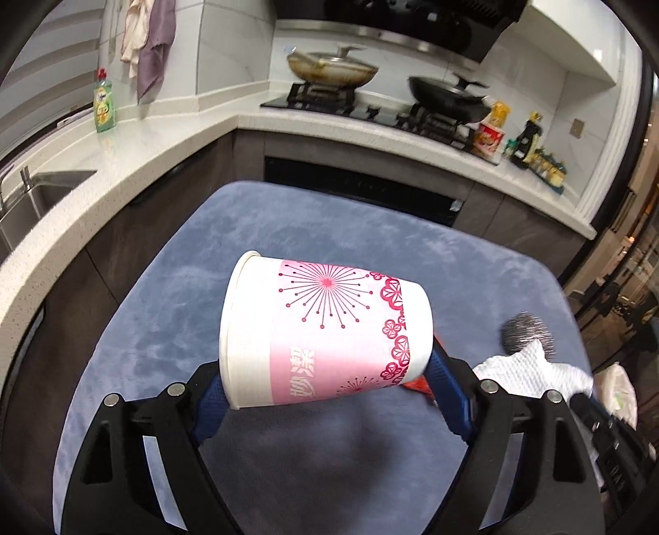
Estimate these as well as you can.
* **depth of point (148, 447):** 4.8 in.
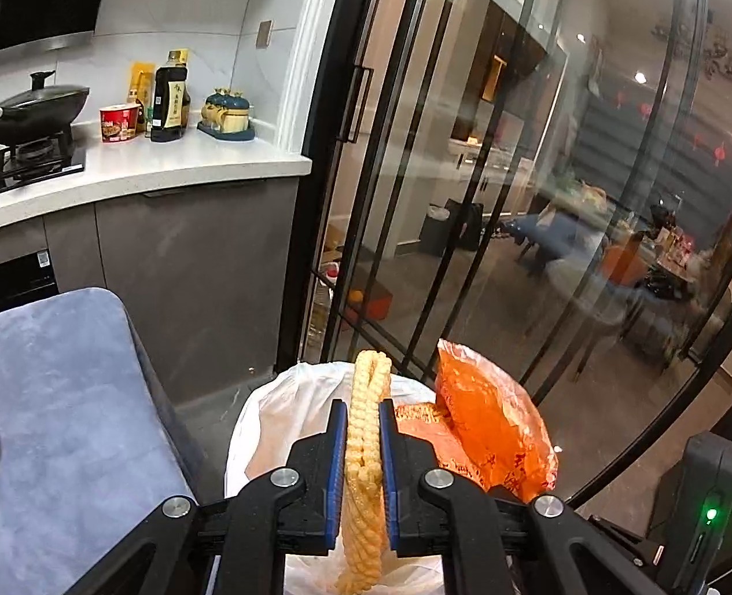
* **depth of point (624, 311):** 17.5 in.
